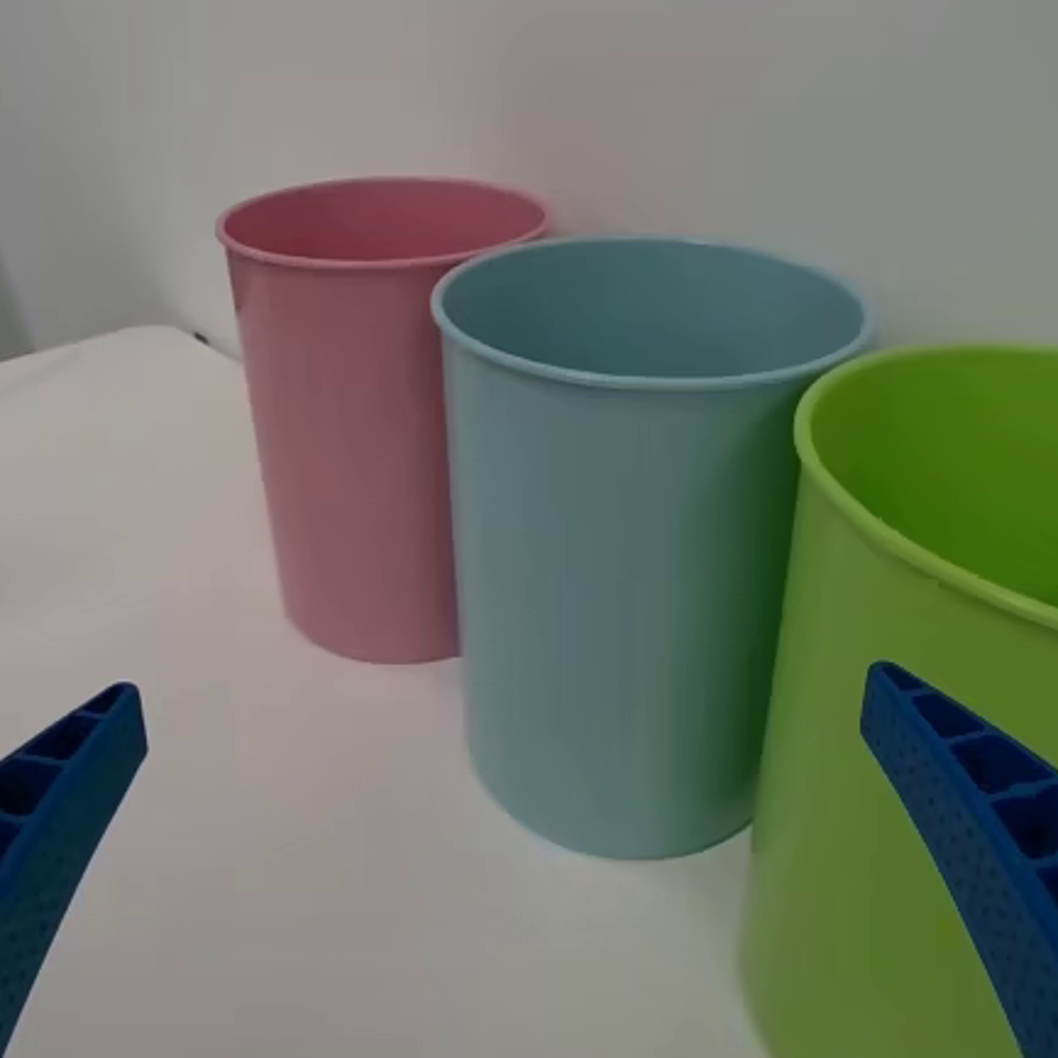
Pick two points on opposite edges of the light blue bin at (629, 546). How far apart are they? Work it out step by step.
Real span ≈ 26.5 cm
Edges: (526, 827), (669, 240)
Span in the image = sqrt((669 - 526)^2 + (827 - 240)^2) = 604 px
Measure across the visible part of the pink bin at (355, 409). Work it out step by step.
Real span ≈ 26.7 cm
Edges: (383, 179), (383, 663)
Span in the image = 663 - 179 = 484 px
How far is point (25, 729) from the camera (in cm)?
46.8
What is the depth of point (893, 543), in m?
0.218
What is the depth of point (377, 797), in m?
0.430
